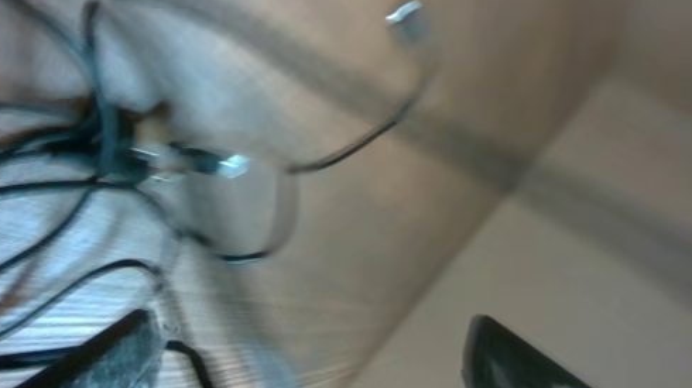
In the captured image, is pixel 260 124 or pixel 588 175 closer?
pixel 260 124

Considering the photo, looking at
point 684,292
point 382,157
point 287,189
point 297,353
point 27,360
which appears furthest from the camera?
point 684,292

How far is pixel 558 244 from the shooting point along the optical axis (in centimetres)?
75.9

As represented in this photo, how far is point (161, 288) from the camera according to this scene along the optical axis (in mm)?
263

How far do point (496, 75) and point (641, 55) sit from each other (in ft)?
1.287

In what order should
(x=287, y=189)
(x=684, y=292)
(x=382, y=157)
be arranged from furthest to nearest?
1. (x=684, y=292)
2. (x=382, y=157)
3. (x=287, y=189)

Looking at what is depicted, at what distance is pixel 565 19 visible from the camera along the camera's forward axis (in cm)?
50.1

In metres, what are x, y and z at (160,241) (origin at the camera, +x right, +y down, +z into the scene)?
(-0.099, 0.026, 0.239)

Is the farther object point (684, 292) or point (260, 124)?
point (684, 292)

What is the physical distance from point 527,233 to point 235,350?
557mm

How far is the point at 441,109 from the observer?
1.313 feet

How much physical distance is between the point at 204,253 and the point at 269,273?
0.084 m

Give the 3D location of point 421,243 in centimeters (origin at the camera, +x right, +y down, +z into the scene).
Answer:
(9.7, 6.4, 60.7)

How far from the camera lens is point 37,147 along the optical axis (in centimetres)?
15.9

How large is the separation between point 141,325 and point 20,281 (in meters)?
0.145

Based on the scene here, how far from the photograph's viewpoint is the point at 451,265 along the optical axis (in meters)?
0.799

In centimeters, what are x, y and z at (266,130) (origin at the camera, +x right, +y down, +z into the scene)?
(-4.4, -3.5, 24.7)

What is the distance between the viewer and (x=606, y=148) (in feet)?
2.551

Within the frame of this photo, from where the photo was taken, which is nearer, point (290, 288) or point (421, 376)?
point (290, 288)

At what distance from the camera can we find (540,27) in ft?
1.513

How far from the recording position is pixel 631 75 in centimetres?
75.2

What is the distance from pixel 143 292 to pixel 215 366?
15.2 cm

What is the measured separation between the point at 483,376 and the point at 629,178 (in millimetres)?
791
